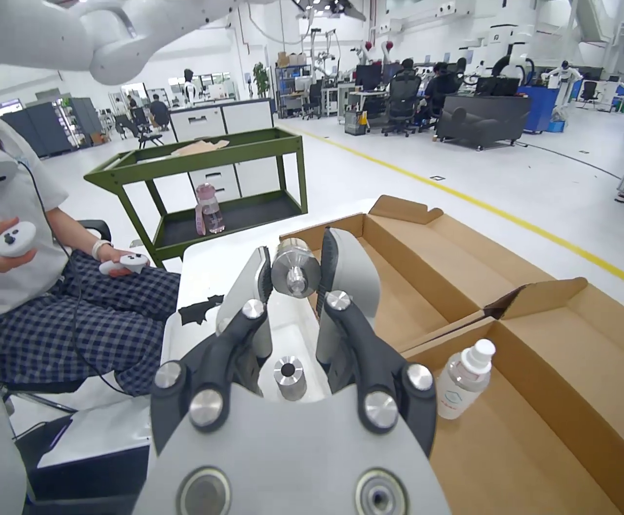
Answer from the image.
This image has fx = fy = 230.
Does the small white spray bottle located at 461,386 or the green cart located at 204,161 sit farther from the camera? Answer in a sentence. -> Between the small white spray bottle located at 461,386 and the green cart located at 204,161, the one lying at greater depth is the green cart.
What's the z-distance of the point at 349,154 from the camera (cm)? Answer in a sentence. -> The point at 349,154 lies at roughly 345.4 cm from the camera.
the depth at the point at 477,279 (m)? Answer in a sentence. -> Looking through the camera, the point at 477,279 is about 0.387 m away.
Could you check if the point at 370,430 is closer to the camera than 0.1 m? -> yes
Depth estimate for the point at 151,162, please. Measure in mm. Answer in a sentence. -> Measured from the camera, the point at 151,162 is 749 mm away.
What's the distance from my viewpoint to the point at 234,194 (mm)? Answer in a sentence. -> The camera is separated from the point at 234,194 by 2170 mm.
